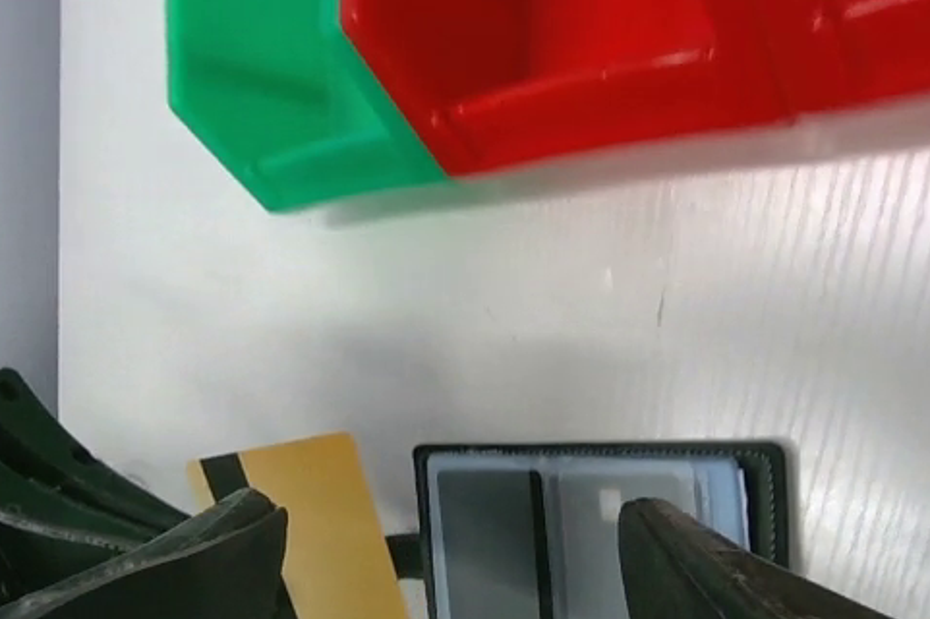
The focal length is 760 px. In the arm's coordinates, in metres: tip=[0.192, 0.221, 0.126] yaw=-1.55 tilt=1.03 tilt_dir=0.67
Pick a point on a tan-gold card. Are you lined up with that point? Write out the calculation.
Tan-gold card: at (347, 618)
Where the gripper would land if lowered straight down: (725, 443)
Error right in the picture ~ -0.077 m
Error up in the picture ~ -0.053 m
Picture right, in the arm's axes = (cos(yaw), sin(yaw)) = (cos(-1.55), sin(-1.55)) = (0.021, -1.000)
Picture up, in the arm's axes = (-sin(yaw), cos(yaw)) = (1.000, 0.021)
Move = error right * picture right + error up * picture up = -0.077 * (0.021, -1.000) + (-0.053) * (1.000, 0.021) = (-0.055, 0.076) m
Goal = tip + move = (0.192, 0.221) + (-0.055, 0.076) = (0.137, 0.297) m
Distance to move = sqrt((-0.055)**2 + 0.076**2) = 0.094 m
Lined up (within 0.02 m)? 0.094 >= 0.02, so no
